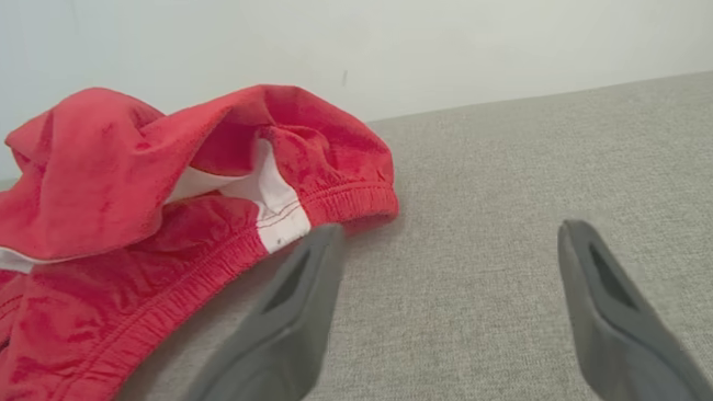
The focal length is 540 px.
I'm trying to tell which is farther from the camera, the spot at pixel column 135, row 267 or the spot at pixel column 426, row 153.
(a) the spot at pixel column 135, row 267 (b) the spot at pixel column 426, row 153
b
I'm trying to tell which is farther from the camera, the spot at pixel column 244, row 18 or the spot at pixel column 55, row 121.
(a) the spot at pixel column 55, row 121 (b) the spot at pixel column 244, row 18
b
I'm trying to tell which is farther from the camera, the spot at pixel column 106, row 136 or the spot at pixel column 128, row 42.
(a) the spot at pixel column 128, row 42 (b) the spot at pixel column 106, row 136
a
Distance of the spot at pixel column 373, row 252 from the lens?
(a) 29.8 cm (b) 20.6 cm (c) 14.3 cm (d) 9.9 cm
a
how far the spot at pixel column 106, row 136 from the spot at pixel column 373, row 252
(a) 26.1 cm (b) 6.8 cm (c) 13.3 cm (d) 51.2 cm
c
